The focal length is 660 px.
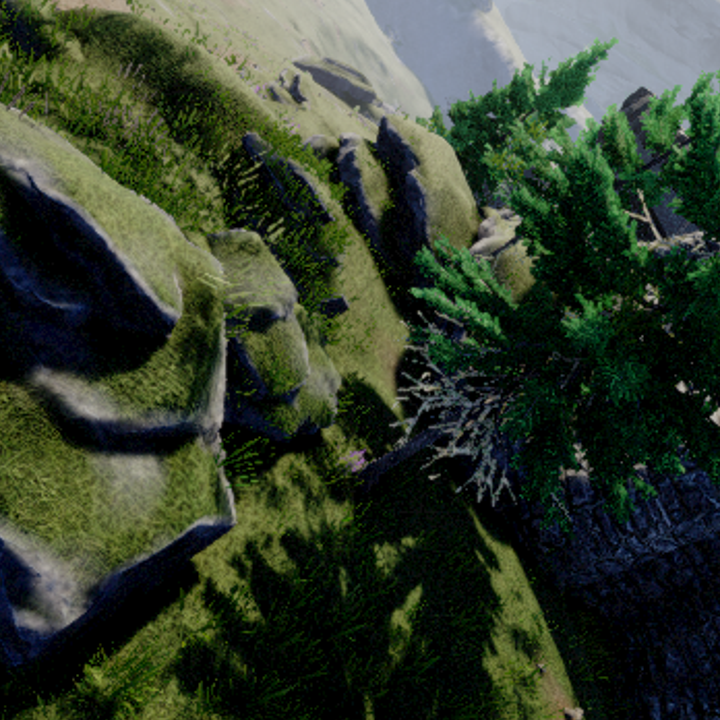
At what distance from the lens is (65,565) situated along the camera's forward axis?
6747mm

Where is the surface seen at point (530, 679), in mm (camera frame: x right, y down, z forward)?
(3382, 6312, 12412)

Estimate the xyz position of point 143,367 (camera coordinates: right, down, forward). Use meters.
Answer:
(-2.55, 0.11, 8.16)

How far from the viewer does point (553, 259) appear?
10118mm

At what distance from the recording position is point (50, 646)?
271 inches

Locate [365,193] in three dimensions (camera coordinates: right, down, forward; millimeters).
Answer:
(251, -5265, 21678)

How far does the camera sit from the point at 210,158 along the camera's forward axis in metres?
15.0

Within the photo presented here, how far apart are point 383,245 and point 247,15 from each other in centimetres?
6669

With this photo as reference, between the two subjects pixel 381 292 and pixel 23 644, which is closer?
pixel 23 644

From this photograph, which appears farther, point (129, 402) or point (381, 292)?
point (381, 292)

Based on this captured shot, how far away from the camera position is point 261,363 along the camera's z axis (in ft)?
37.5

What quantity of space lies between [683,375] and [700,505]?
7.17 metres

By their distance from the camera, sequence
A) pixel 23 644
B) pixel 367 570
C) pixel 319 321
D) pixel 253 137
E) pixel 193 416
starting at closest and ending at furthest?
pixel 23 644 → pixel 193 416 → pixel 367 570 → pixel 319 321 → pixel 253 137

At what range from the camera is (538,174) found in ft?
59.4

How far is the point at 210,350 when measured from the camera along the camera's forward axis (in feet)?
29.5

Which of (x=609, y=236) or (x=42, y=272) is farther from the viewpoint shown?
(x=609, y=236)

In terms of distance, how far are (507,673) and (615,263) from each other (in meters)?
7.69

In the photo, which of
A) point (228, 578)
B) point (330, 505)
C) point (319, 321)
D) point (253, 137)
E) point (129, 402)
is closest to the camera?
point (129, 402)

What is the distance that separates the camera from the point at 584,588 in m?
17.4

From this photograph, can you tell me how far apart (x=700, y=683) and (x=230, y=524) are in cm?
1380

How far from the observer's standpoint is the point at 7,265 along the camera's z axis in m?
7.50

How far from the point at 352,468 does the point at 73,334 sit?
662 centimetres

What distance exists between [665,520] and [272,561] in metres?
10.1
